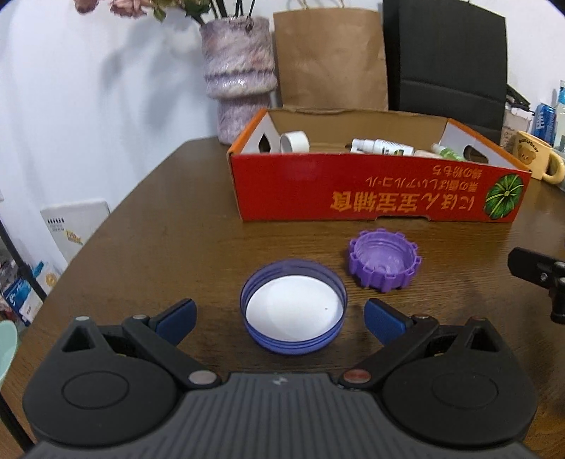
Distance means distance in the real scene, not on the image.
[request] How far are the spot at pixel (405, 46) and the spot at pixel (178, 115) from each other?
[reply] 506 millimeters.
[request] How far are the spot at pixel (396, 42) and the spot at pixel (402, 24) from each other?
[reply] 39 millimeters.
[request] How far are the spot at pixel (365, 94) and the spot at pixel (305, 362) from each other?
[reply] 460 millimeters.
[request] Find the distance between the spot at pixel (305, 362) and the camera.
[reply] 140 millimeters.
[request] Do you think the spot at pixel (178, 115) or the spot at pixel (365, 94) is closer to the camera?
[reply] The spot at pixel (365, 94).
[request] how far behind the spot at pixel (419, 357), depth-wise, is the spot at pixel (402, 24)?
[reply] 231 millimeters.
